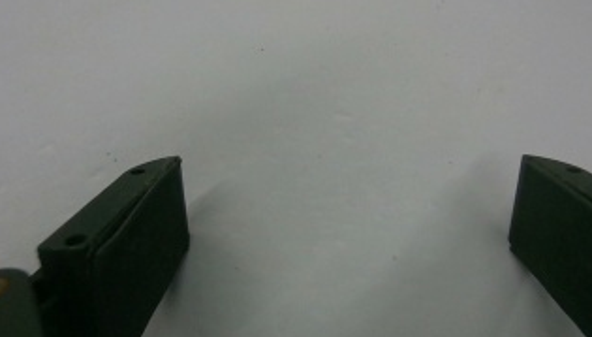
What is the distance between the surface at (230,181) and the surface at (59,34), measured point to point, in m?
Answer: 0.082 metres
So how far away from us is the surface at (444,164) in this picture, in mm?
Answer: 112 millimetres
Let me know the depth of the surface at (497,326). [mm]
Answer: 93 millimetres
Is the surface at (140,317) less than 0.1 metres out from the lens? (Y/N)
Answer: Y
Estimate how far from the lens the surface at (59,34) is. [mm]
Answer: 137 millimetres
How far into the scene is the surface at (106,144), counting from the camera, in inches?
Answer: 4.6 inches
